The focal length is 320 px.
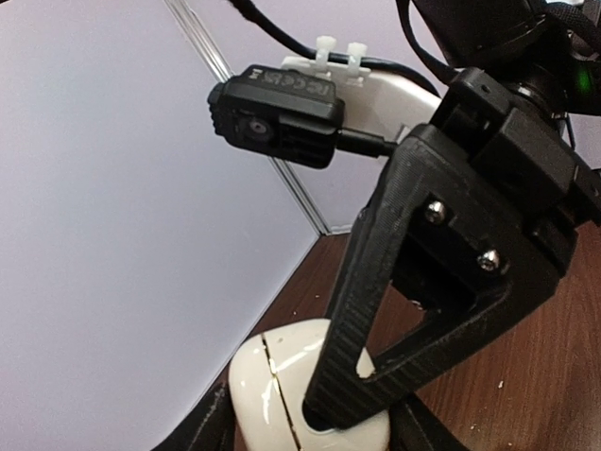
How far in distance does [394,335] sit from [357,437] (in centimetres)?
41.2

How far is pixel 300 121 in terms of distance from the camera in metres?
0.113

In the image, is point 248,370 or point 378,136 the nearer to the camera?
point 248,370

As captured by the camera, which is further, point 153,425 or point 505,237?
point 153,425

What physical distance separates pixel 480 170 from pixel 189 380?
660 mm

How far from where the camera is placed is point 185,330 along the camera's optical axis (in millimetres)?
601

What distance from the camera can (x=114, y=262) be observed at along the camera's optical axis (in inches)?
20.79

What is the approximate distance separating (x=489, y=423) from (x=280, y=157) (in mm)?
346

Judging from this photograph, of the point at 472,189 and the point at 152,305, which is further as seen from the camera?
the point at 152,305

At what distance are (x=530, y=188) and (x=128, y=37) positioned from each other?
821mm

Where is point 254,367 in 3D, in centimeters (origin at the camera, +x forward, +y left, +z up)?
(8.3, 1.3, -4.0)

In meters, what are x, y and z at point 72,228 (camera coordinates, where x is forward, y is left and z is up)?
(0.480, 0.417, -0.002)

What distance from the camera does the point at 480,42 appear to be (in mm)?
105

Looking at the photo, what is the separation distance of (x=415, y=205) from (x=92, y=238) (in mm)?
594

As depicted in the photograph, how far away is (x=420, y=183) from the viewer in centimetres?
8.2

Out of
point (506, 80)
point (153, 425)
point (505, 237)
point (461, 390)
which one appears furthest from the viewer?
point (153, 425)

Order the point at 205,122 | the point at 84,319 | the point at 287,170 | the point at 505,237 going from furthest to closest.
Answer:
the point at 287,170 → the point at 205,122 → the point at 84,319 → the point at 505,237

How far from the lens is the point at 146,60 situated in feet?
2.034

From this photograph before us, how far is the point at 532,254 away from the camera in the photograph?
0.075 meters

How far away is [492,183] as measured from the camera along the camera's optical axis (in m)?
0.082

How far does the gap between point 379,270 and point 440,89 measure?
562 millimetres

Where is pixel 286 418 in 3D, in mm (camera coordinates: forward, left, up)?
(77, 4, -53)

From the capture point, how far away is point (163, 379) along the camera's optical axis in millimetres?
542
